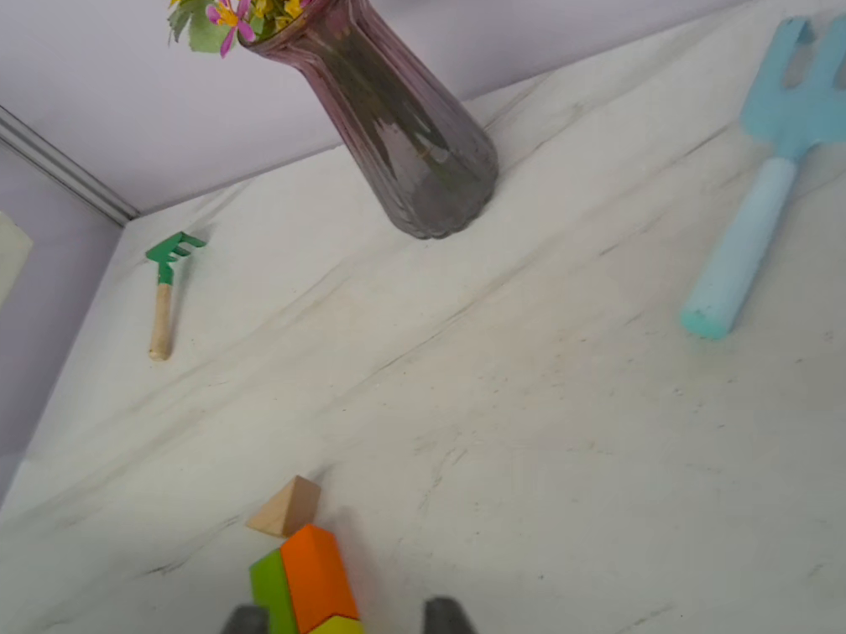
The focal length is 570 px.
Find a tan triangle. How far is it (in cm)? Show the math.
Position in the image: (285, 513)
Edge pixels: (267, 533), (316, 485)
Apparent size = √((316 - 267)² + (533 - 485)²) = 69 px
Physical size ≈ 4.8 cm
Distance from the camera = focal length × physical size / apparent size = 570 × 4.8 / 69 = 39.7 cm
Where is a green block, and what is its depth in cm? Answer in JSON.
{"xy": [268, 583], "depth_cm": 38.9}
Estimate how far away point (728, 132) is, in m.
0.369
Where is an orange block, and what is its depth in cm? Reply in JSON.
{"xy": [319, 583], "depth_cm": 36.5}
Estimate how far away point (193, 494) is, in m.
0.522
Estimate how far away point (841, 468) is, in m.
0.262
